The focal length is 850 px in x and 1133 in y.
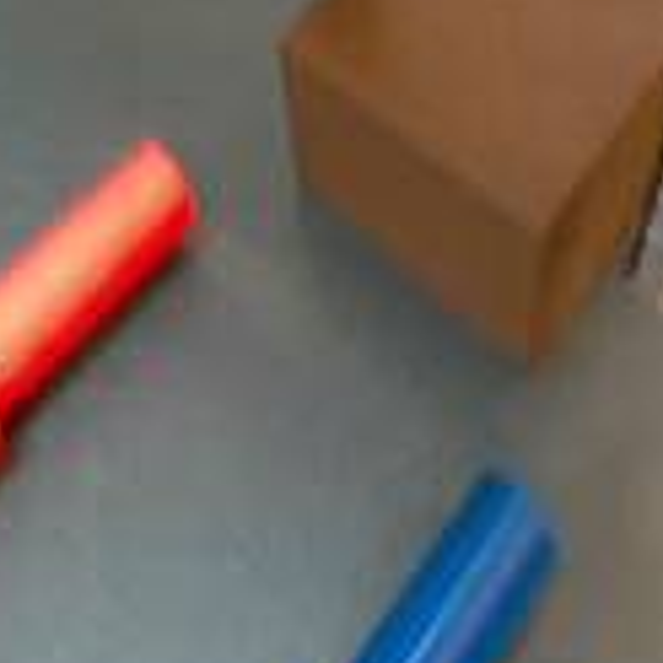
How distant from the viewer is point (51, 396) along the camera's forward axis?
0.162 meters

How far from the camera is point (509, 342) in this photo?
0.153m

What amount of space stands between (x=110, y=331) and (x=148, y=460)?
24 millimetres

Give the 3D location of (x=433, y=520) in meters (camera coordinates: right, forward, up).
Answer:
(0.017, 0.143, -0.024)

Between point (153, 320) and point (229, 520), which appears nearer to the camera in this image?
point (229, 520)

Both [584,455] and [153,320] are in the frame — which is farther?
[153,320]

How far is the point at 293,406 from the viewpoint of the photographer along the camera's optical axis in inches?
6.13

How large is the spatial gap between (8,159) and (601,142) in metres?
0.128

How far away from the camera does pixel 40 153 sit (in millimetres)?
192

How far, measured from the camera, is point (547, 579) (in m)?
0.136

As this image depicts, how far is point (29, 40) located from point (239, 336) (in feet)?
0.298

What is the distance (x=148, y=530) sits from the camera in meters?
0.148

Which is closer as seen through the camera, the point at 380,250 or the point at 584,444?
the point at 584,444

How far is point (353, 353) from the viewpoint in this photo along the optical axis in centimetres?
16.0

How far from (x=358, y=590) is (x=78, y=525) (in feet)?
0.159

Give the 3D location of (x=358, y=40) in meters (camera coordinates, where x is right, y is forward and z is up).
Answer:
(0.005, 0.152, 0.040)

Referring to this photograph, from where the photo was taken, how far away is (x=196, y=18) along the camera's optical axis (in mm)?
208

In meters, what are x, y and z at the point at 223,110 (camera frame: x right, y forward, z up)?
(-0.024, 0.193, 0.038)

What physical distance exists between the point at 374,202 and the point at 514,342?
0.110ft

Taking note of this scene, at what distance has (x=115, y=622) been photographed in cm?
14.2
